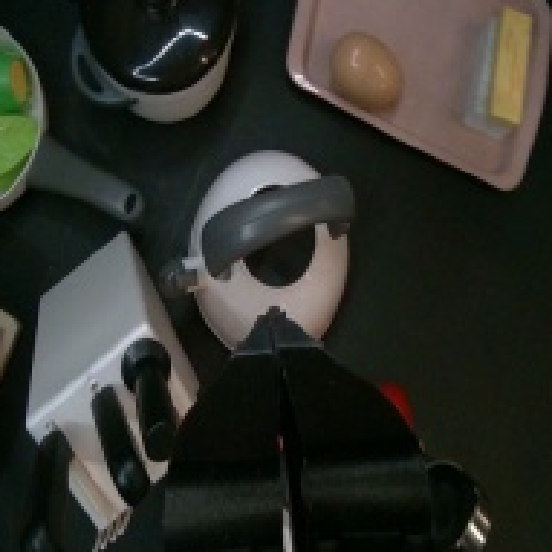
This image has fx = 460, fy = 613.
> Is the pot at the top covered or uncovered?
Covered with a lid
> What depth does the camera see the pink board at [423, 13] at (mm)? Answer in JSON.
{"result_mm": 414}
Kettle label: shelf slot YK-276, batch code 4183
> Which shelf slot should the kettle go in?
YK-276
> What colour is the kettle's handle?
Dark grey
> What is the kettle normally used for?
Boiling water
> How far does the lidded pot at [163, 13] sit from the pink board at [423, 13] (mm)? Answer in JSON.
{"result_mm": 236}
